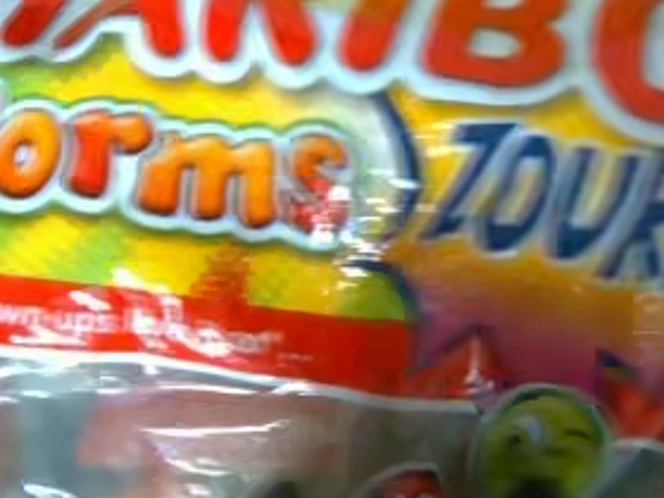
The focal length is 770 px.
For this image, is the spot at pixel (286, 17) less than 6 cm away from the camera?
no
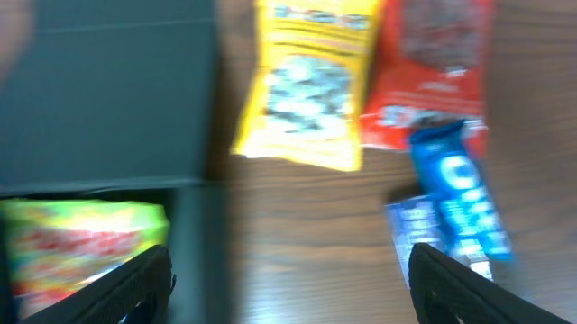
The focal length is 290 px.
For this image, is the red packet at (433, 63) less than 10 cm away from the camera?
no
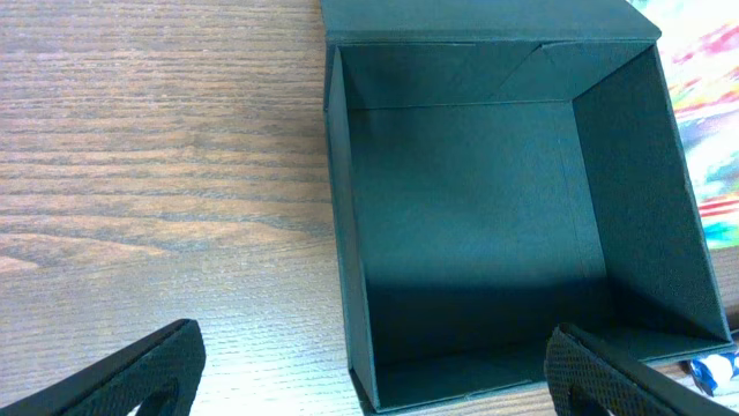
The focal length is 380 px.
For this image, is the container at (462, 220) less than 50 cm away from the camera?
yes
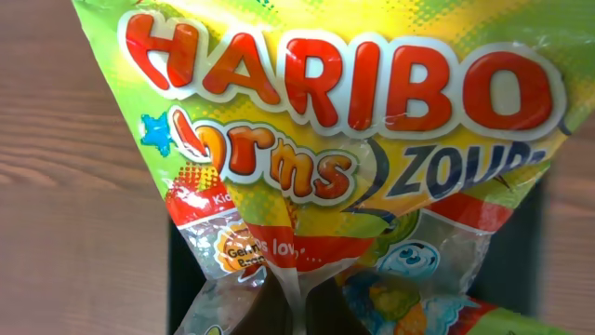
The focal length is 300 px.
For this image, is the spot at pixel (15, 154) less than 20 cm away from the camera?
no
